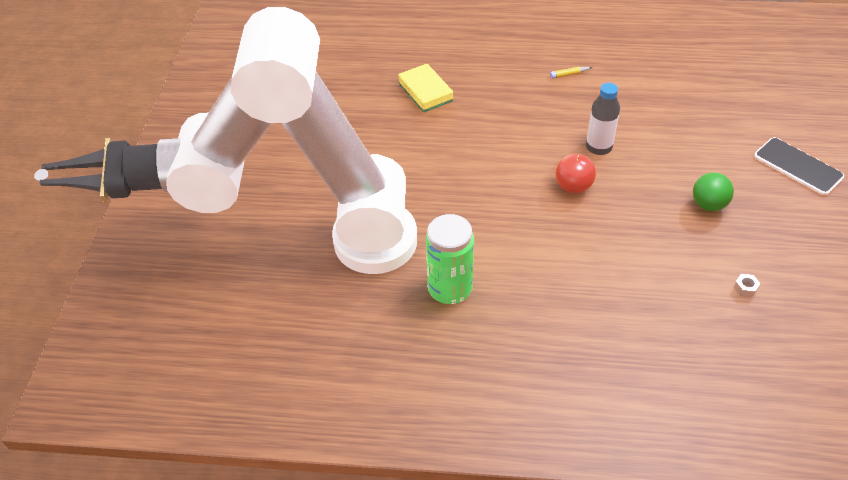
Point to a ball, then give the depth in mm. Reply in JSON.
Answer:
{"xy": [713, 191], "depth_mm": 1412}

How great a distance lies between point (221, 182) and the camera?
127.5cm

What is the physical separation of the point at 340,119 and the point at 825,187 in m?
0.870

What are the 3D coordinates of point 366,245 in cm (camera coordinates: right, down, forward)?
(-9.2, 0.9, 134.9)

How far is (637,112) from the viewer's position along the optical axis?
1.632 meters

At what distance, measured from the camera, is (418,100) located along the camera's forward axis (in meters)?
1.645

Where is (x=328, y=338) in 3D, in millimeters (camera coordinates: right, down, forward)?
(-148, 153, 1309)

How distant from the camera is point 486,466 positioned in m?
1.163

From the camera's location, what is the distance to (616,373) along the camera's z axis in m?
1.254

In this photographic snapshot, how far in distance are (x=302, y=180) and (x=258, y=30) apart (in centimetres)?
45.0

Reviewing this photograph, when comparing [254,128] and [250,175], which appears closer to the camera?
[254,128]

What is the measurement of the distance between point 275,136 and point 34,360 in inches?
41.22

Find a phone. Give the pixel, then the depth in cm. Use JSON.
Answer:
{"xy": [799, 166], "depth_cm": 151.3}

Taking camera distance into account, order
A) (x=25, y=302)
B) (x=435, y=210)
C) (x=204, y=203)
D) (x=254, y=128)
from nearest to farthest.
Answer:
1. (x=254, y=128)
2. (x=204, y=203)
3. (x=435, y=210)
4. (x=25, y=302)

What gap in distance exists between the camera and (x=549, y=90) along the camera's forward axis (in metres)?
1.682

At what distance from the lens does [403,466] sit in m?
1.166

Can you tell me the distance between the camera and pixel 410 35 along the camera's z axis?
5.953 feet

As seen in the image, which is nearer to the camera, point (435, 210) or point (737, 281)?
point (737, 281)

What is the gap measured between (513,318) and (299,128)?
0.445 metres
